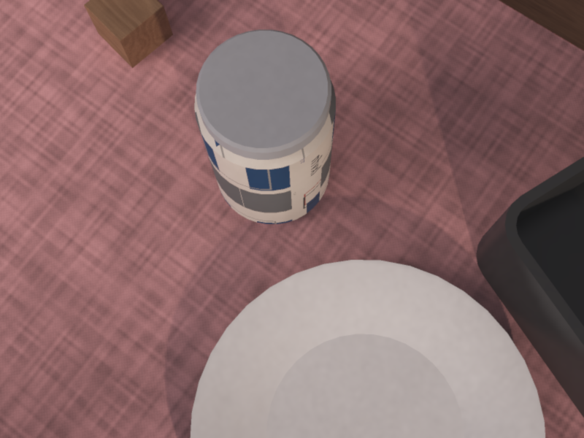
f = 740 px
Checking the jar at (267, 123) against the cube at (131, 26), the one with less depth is the jar.
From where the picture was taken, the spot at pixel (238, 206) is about 52.9cm away.
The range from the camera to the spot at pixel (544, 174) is 56.0cm.
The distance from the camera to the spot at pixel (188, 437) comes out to 51.1cm.
